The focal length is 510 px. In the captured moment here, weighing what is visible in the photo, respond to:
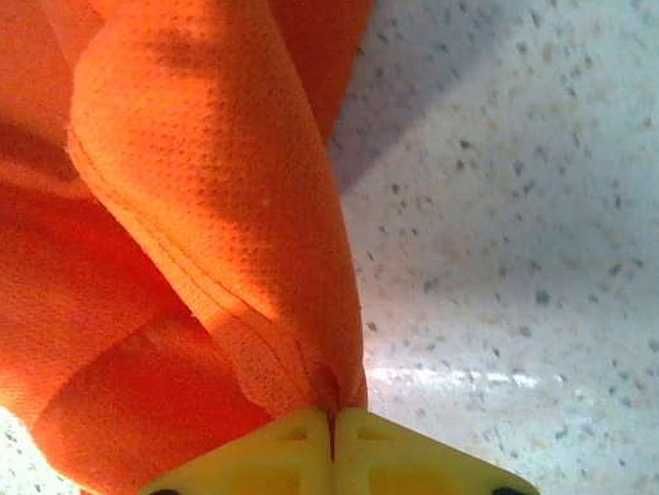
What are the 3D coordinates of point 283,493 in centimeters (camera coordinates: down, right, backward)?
(3.5, -0.7, -7.2)

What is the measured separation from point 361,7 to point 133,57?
0.072m

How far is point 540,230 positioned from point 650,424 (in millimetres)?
57

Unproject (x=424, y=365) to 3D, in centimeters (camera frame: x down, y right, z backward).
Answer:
(3.4, 2.7, -14.3)

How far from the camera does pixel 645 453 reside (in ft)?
0.424

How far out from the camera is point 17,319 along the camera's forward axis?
0.456ft

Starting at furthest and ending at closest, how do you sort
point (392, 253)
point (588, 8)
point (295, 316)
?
point (392, 253) → point (588, 8) → point (295, 316)

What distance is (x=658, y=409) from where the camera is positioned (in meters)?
0.126

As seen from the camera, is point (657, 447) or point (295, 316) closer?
point (295, 316)

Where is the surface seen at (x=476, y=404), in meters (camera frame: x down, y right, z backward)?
(0.044, 0.041, -0.141)

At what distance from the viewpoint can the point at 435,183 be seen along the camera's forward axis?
132 mm

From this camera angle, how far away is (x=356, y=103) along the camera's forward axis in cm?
13.5

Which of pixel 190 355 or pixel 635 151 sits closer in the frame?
pixel 635 151

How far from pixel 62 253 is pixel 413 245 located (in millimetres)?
104

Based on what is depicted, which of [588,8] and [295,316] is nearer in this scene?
[295,316]

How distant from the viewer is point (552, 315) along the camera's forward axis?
5.11 inches

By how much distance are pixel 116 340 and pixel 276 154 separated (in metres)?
0.089

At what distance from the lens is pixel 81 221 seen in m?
0.157

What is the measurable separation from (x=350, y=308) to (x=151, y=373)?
0.068 m

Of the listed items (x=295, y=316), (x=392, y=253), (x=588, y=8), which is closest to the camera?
(x=295, y=316)

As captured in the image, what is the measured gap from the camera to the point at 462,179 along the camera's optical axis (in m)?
0.130

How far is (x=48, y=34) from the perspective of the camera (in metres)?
0.156

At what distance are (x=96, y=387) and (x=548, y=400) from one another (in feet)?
0.397
